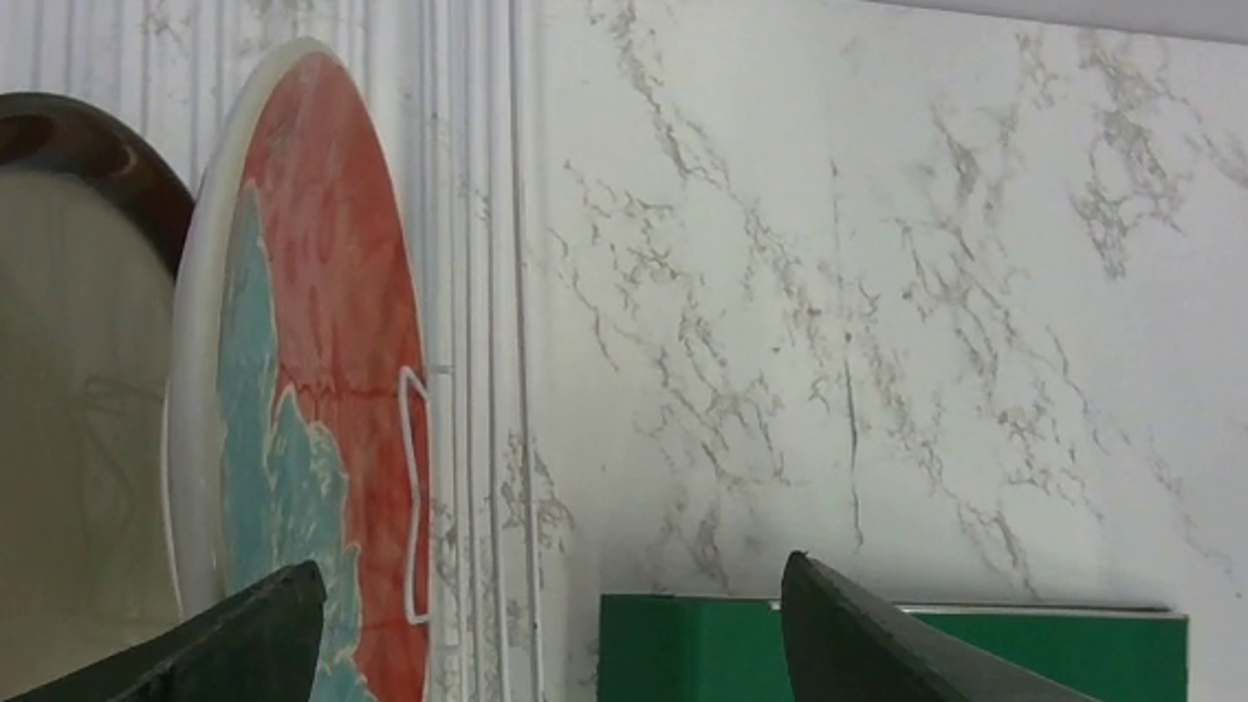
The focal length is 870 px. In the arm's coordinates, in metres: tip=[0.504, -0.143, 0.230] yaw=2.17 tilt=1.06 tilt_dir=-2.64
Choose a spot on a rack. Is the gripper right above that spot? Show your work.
Rack: at (150, 31)
Going straight down, the gripper lands at: (463, 610)
Gap right in the picture ≈ -0.137 m
Gap up in the picture ≈ 0.241 m
Picture right, in the arm's axes = (cos(yaw), sin(yaw)) = (cos(2.17), sin(2.17)) = (-0.564, 0.826)
Picture up, in the arm's axes = (-sin(yaw), cos(yaw)) = (-0.826, -0.564)
Move = gap right · picture right + gap up · picture up = -0.137 · (-0.564, 0.826) + 0.241 · (-0.826, -0.564) = (-0.122, -0.249) m
Target = tip + move = (0.504, -0.143) + (-0.122, -0.249) = (0.382, -0.392) m
Length of the move = √((-0.122)² + (-0.249)²) = 0.277 m
Lined up (within 0.02 m)? 0.277 ≥ 0.02, so no
